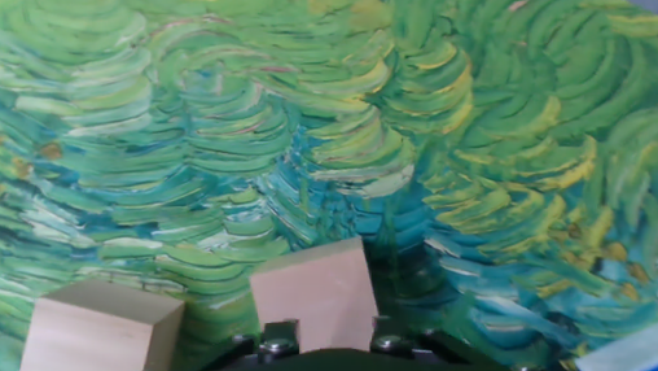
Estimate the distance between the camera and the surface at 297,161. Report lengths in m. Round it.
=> Around 0.35 metres.
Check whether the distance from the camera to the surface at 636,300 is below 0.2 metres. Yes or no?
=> no
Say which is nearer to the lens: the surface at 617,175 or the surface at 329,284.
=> The surface at 329,284 is in front.
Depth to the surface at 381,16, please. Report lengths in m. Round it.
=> It's about 0.35 metres away.
